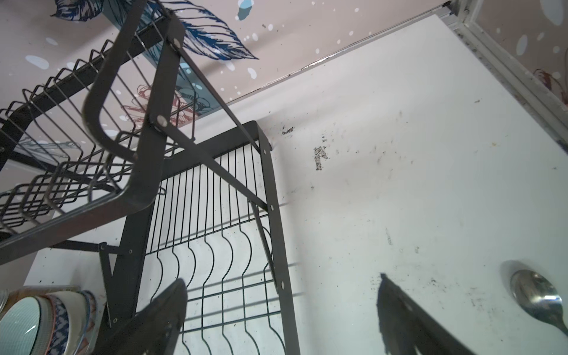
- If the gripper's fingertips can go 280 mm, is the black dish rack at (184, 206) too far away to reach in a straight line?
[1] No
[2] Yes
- 2
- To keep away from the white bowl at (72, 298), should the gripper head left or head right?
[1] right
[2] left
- 1
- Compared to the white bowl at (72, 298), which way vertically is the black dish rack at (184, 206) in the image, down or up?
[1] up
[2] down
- 1
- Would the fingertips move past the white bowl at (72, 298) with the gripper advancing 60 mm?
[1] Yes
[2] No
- 2
